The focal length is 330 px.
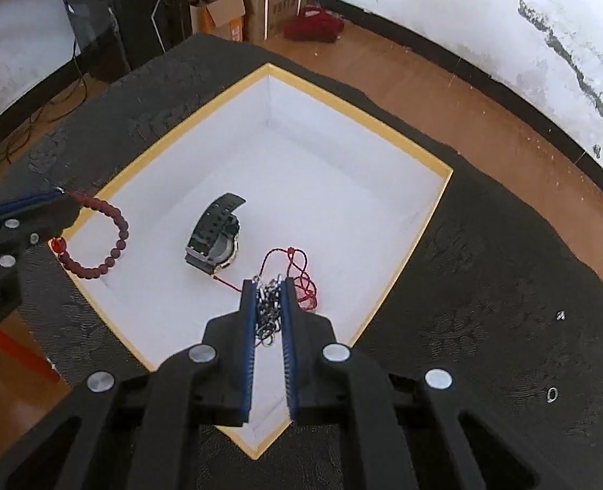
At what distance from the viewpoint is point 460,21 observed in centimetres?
108.2

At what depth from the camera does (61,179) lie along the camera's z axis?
0.359 meters

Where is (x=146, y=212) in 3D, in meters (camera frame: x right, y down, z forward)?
(-0.165, -0.032, 0.323)

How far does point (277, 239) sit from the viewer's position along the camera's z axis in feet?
1.195

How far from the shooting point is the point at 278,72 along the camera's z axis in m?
0.337

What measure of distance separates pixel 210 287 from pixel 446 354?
0.271 m

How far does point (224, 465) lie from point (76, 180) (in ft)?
1.287

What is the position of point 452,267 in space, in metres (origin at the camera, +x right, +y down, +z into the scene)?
(0.188, 0.032, 0.379)

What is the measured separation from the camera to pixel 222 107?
32.0 cm

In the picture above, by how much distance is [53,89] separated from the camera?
0.951m

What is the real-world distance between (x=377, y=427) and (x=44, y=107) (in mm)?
1505

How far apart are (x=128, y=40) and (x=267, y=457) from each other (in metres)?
1.146

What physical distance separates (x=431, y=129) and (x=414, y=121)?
74 mm

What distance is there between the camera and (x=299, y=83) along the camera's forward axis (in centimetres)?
33.4

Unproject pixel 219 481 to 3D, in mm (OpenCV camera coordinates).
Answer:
(-71, 234, 251)

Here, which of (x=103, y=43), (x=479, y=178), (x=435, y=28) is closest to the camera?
(x=479, y=178)

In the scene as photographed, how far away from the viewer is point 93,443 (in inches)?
1.85

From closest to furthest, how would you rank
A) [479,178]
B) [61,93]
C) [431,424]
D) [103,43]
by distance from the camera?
1. [431,424]
2. [479,178]
3. [103,43]
4. [61,93]

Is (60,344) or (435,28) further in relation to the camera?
(435,28)

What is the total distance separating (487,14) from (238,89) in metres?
1.359

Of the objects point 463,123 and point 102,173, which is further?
point 463,123

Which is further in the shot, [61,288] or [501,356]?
[501,356]

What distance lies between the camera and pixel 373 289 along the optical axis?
35.4 centimetres
